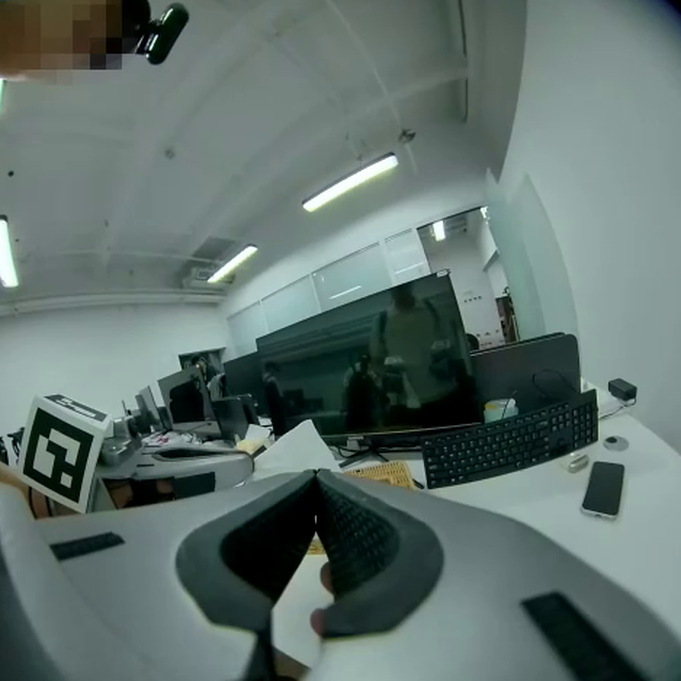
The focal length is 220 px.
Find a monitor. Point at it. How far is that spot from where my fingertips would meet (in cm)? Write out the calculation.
Where the fingertips would meet: at (307, 464), depth ≈ 10.7 cm
Monitor: at (381, 362), depth ≈ 52.2 cm
Forward = object depth − fingertip depth = 52.2 − 10.7 = 41.5 cm
Right of the fingertips ≈ 15.4 cm
Down from the fingertips ≈ -5.2 cm
Distance = √(forward² + right² + down²) = √(41.5² + 15.4² + (-5.2)²) = 44.6 cm
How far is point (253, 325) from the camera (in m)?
4.049
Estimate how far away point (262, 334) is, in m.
3.985
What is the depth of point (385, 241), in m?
2.663
